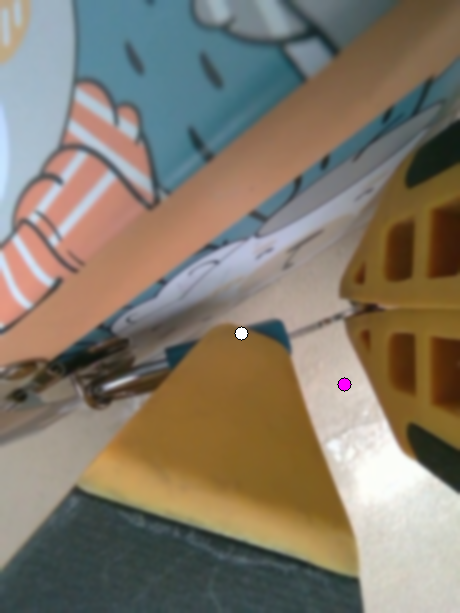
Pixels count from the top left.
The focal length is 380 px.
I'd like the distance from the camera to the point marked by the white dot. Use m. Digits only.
0.078
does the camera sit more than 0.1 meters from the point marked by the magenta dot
yes
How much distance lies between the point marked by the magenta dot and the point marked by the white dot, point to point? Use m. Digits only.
0.072
